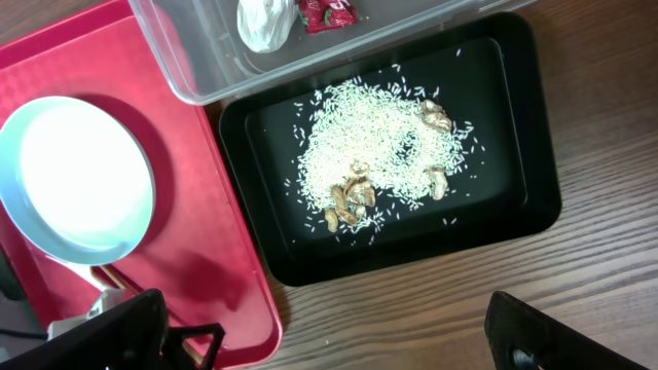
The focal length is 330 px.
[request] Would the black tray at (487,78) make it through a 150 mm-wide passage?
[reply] no
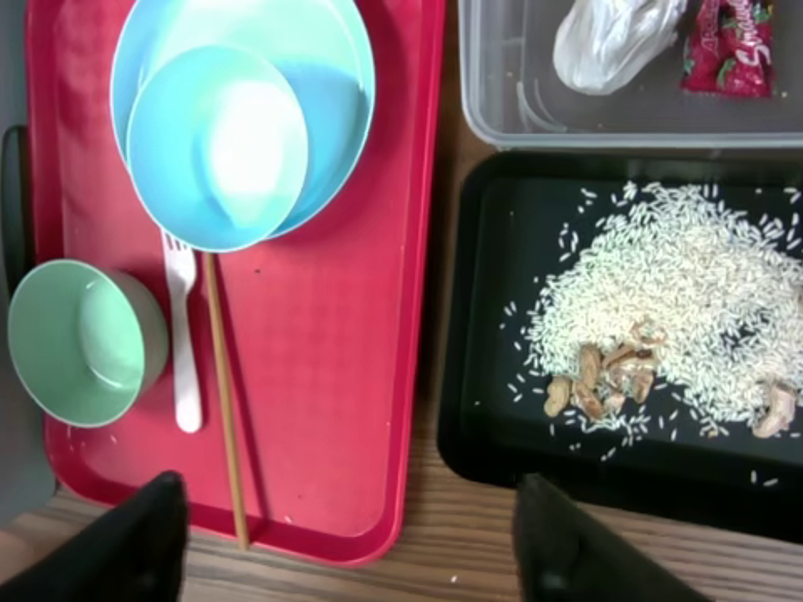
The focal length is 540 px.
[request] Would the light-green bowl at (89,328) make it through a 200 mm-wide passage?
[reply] yes
